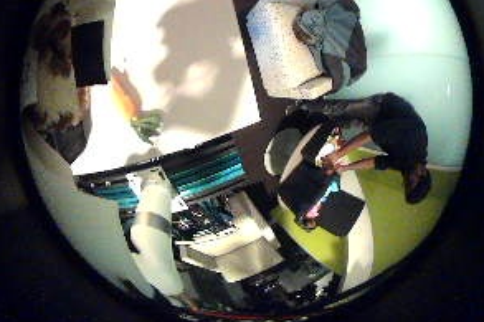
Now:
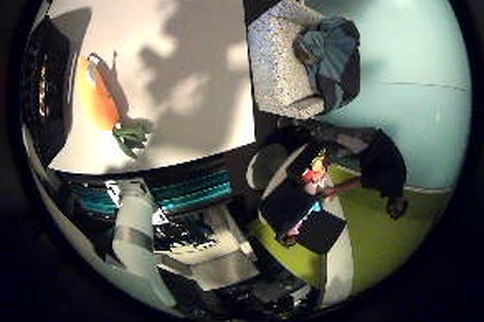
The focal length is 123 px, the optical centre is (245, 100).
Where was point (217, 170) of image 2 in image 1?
[228, 152]
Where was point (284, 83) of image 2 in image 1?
[289, 66]
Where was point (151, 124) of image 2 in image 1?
[164, 114]
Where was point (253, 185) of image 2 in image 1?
[271, 172]
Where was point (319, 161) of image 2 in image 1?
[333, 139]
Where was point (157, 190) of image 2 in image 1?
[175, 177]
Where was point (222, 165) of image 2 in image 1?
[233, 147]
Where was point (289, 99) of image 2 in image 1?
[296, 81]
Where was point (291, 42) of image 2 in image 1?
[290, 24]
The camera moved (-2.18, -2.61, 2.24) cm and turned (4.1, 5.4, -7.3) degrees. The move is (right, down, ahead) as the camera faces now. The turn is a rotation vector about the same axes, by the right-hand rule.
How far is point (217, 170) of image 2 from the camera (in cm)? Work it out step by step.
In image 1: (228, 152)
Lens distortion: too large to triangulate
Depth by eye ≈ 32.6 cm
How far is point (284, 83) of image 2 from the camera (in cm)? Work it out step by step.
In image 1: (289, 66)
Lens distortion: small
Without the rotation = (289, 66) rotated by (-4.1, -5.4, 7.3) degrees = (279, 81)
Shift in x = 279 - 284 = -5 px, too small to triangulate
Depth by eye ≈ 82.3 cm
